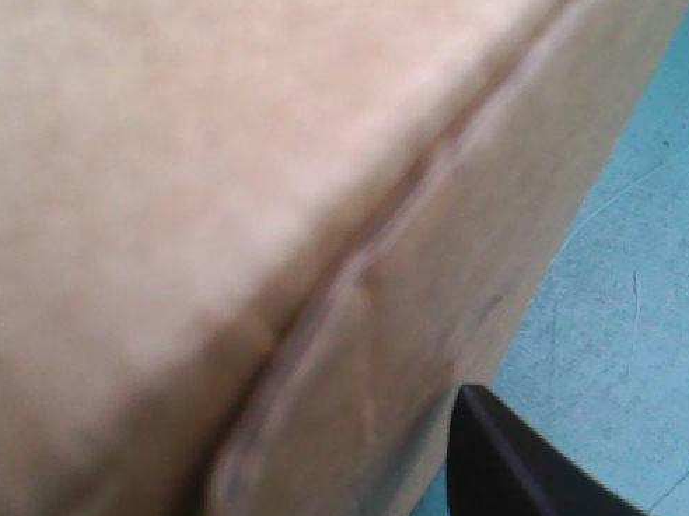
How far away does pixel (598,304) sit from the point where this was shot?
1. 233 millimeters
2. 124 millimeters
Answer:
1. 233 millimeters
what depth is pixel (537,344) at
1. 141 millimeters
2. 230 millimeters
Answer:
2. 230 millimeters
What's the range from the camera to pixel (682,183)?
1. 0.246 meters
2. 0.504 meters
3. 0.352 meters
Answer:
1. 0.246 meters
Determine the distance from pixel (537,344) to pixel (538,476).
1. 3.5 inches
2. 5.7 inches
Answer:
2. 5.7 inches
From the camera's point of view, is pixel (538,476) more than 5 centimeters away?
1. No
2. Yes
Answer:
2. Yes
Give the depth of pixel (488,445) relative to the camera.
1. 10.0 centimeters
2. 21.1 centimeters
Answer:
1. 10.0 centimeters
